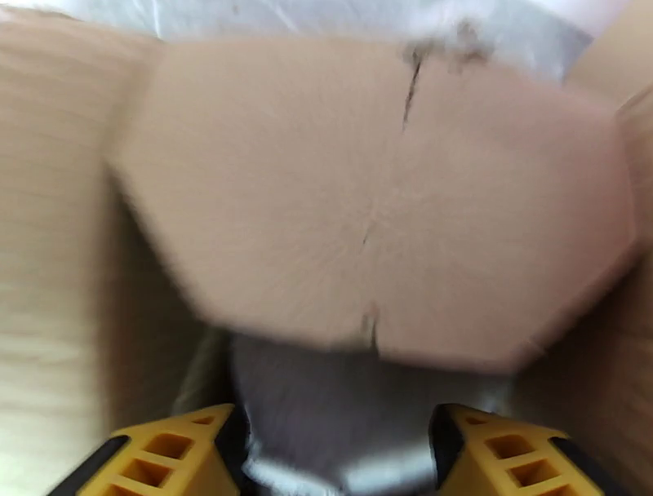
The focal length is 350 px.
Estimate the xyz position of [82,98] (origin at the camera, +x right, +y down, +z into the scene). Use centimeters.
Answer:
(-6.1, -3.6, 5.8)

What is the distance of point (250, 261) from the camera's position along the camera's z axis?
56 mm

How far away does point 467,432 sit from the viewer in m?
0.069

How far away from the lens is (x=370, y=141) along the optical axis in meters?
0.060

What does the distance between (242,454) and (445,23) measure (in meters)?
0.328

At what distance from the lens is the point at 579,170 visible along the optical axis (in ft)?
0.187

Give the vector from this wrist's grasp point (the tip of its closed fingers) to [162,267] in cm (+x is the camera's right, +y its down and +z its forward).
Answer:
(-5.3, -4.4, 0.0)

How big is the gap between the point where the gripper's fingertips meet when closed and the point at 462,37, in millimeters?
297

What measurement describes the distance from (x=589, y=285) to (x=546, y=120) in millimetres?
36

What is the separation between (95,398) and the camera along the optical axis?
2.66 inches

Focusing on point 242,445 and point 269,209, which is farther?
point 242,445

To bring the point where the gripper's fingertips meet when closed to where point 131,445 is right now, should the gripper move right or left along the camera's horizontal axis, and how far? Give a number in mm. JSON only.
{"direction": "left", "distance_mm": 49}

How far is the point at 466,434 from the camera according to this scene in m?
0.069

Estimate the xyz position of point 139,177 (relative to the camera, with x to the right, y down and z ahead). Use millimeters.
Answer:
(-41, -15, 61)

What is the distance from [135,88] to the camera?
67 millimetres

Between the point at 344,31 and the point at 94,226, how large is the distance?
257 millimetres

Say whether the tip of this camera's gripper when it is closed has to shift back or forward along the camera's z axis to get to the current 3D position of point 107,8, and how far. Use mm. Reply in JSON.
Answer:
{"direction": "forward", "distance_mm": 174}

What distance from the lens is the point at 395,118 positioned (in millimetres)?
61

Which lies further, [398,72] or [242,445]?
[242,445]

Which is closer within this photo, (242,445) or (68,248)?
(68,248)

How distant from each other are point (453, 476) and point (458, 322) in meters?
0.050

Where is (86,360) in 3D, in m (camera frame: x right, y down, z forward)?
(-0.065, 0.029, 0.066)

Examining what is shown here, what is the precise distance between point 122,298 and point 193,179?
0.044m

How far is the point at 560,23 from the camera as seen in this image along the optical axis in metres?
0.241

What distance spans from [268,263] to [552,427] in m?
0.095
